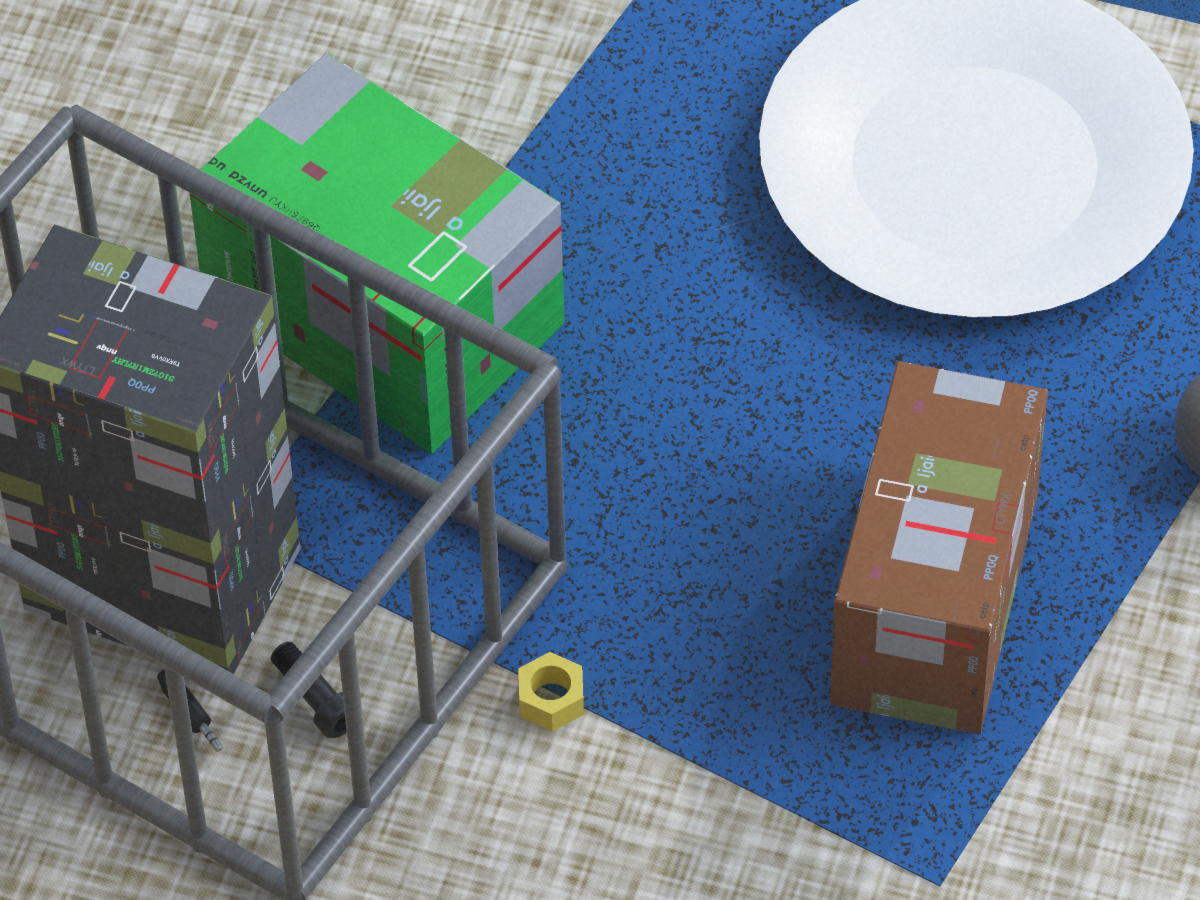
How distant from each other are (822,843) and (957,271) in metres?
0.282

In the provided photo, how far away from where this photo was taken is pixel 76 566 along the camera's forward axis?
204.3 cm

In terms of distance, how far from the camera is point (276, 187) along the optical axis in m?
2.106

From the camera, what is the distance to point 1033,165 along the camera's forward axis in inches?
86.97

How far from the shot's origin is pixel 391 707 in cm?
206.3

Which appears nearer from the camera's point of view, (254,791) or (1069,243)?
(254,791)

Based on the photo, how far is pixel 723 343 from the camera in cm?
216.2

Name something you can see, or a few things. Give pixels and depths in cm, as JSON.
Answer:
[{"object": "nut", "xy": [551, 674], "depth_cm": 206.1}]

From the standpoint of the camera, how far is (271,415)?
6.590 ft

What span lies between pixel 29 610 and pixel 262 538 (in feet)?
0.359

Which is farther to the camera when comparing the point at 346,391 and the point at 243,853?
the point at 346,391

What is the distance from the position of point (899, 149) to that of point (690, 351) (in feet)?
0.456

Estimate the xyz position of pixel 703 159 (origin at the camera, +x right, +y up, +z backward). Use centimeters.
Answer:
(4.5, 12.6, -221.9)

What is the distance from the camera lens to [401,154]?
2.115 m

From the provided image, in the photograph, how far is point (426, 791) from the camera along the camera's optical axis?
204.0cm

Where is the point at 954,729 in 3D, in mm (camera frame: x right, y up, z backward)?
(142, -112, -2050)

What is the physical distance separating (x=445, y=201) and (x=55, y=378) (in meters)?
0.229
